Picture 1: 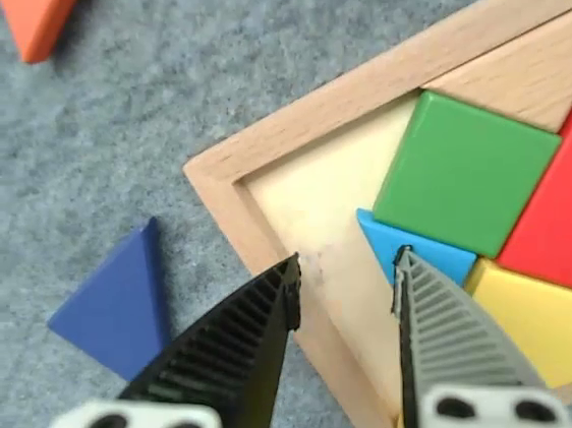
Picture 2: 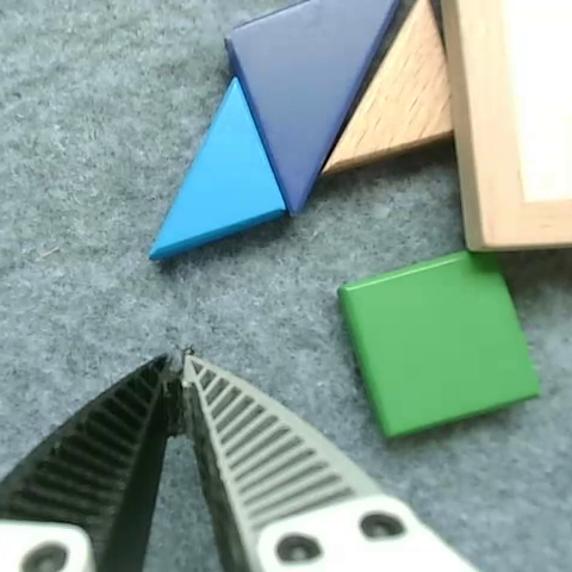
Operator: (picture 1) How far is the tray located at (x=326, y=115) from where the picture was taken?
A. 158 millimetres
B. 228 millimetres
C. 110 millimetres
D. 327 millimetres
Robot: C
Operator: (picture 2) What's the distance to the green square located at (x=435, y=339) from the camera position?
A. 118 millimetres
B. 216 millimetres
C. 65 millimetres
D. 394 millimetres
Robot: A
